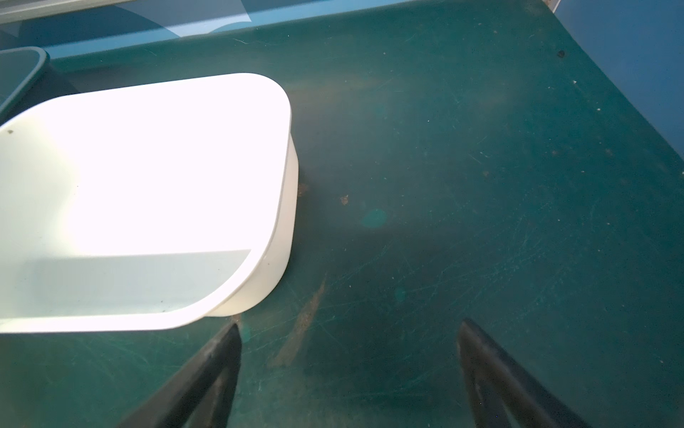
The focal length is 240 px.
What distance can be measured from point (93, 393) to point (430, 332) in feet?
0.71

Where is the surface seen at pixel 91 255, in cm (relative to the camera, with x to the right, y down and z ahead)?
(-20.7, 4.5, 19.7)

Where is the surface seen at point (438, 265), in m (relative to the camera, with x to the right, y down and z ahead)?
(0.065, 0.044, 0.163)

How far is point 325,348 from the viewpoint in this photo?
5.84 inches

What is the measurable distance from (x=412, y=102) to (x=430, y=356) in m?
0.20

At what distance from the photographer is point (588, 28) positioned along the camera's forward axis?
261mm

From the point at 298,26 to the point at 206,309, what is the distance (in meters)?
0.35

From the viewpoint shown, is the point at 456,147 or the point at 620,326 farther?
the point at 456,147

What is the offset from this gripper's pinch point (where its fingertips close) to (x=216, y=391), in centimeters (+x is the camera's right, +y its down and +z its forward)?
(-4.2, 1.1, -1.3)

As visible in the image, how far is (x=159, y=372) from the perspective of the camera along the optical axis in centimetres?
15.4

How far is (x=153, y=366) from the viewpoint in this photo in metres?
0.16

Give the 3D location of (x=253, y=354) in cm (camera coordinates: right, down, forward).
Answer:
(-5.7, 9.3, 15.1)

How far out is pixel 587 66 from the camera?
236 millimetres

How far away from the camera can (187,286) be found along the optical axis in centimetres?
17.6

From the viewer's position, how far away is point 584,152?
0.19 metres

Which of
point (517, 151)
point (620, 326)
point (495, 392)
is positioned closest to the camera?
point (495, 392)

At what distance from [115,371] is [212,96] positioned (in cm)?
19.3

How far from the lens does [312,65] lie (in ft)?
0.94

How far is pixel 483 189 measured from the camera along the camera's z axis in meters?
0.19

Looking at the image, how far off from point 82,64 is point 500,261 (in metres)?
0.57

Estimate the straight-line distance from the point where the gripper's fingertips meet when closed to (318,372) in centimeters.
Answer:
7.0

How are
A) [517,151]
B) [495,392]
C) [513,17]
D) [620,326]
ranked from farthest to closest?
[513,17], [517,151], [620,326], [495,392]

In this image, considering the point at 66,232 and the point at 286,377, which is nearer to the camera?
the point at 286,377

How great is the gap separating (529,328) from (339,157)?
0.17 metres

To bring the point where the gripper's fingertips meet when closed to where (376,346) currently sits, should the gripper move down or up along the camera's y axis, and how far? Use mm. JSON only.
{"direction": "down", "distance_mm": 35}

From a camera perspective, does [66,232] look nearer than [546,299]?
No

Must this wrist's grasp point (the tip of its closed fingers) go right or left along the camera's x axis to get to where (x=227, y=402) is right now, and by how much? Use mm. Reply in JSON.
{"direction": "left", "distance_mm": 40}
